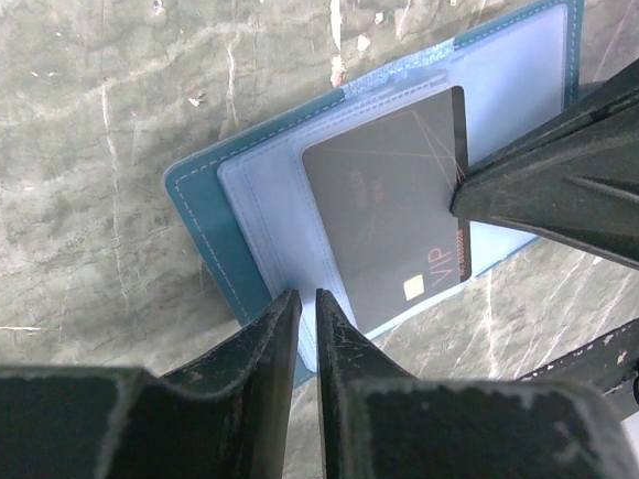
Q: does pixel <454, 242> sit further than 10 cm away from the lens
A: yep
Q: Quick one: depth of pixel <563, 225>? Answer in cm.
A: Around 14.6 cm.
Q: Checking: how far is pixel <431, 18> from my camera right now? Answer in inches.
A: Estimated at 5.5 in.
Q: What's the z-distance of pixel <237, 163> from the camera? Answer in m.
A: The camera is 0.122 m from pixel <237, 163>.
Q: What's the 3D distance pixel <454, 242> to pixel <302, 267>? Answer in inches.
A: Roughly 2.5 in.
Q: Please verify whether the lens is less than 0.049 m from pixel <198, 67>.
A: nope
